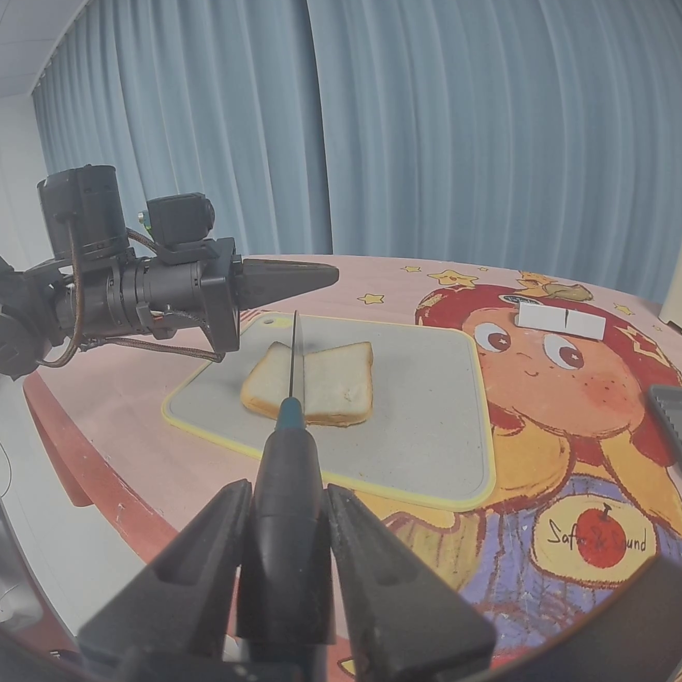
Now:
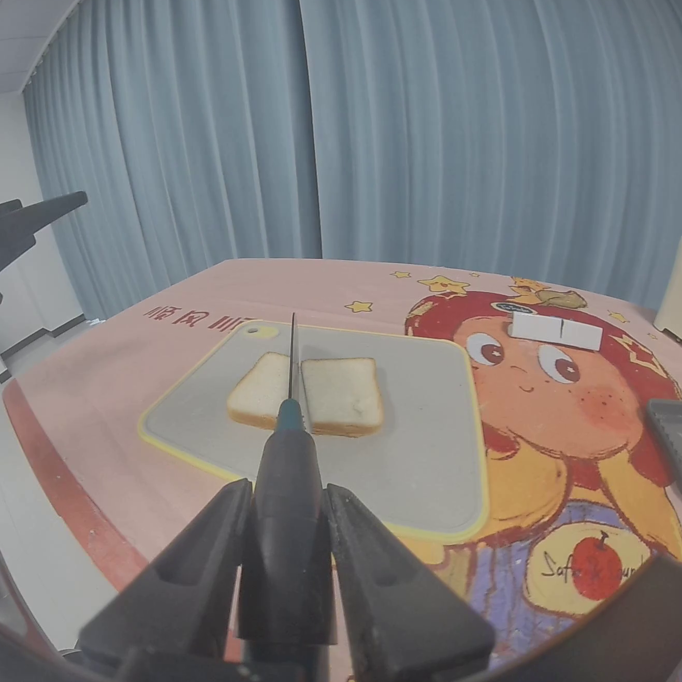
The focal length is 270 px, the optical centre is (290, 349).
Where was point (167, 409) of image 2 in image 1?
[190, 392]
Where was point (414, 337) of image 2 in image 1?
[422, 326]
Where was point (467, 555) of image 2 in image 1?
[477, 520]
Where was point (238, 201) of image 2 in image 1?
[250, 199]
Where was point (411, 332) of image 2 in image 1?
[422, 322]
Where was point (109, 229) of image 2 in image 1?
hidden
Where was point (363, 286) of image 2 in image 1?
[374, 279]
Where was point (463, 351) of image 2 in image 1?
[470, 339]
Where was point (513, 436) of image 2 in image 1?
[519, 415]
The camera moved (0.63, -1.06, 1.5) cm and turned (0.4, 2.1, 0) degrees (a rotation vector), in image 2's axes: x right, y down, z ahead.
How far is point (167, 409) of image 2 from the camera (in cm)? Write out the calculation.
In image 1: (190, 392)
Lens distortion: too large to triangulate
Depth by eye ~ 22.0 cm
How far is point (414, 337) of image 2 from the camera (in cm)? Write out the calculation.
In image 1: (422, 326)
Lens distortion: too large to triangulate
Depth by eye ~ 26.9 cm
